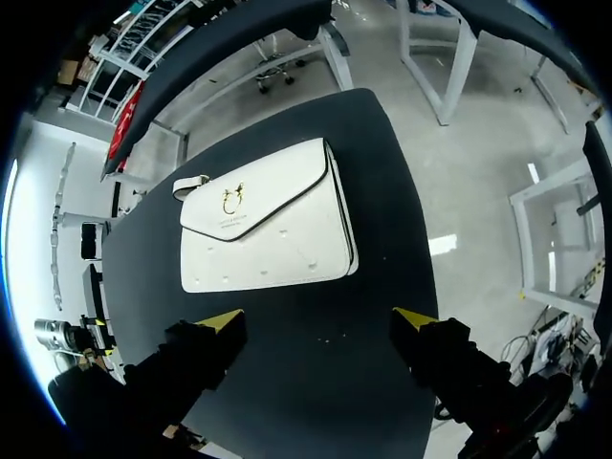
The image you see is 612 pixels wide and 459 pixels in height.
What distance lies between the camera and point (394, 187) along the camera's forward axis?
0.20m

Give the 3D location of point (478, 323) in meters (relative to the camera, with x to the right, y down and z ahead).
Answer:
(0.824, 0.442, 0.714)

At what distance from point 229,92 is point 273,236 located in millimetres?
1917

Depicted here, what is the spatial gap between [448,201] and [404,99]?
648 millimetres

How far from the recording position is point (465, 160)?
0.79 m

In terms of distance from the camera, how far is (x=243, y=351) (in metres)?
0.24

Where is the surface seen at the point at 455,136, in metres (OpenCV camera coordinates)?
(0.756, -0.550, 0.809)

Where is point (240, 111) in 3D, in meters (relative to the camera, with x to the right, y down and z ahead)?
(-0.590, -0.969, 1.258)

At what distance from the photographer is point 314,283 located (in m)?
0.22

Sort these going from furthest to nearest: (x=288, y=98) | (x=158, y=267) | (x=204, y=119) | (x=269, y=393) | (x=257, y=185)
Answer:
1. (x=204, y=119)
2. (x=288, y=98)
3. (x=158, y=267)
4. (x=269, y=393)
5. (x=257, y=185)

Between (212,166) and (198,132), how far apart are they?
165.0 centimetres

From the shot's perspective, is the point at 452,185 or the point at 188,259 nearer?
the point at 188,259

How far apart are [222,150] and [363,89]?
234mm

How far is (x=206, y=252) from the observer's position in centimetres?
18.9

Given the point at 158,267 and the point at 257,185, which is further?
the point at 158,267

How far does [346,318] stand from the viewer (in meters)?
0.20

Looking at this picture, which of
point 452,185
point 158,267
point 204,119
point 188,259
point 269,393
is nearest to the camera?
point 188,259

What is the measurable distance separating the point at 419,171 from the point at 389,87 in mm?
602

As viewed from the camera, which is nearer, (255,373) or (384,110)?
(255,373)

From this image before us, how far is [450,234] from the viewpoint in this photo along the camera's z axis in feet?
2.65

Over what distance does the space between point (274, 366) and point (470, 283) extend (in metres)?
0.97

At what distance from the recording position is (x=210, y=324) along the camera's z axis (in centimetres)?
8.2

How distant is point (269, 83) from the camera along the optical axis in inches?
47.46
